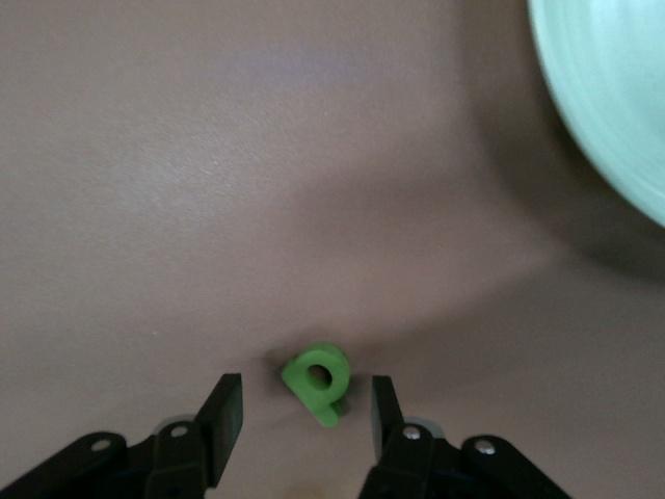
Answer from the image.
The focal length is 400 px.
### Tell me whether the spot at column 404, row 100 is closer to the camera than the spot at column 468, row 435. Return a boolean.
True

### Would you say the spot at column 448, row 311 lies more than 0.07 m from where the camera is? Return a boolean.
True

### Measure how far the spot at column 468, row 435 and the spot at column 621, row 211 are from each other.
0.108 m

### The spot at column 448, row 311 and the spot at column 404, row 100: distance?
0.083 m

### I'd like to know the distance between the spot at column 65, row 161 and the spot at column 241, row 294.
0.089 m

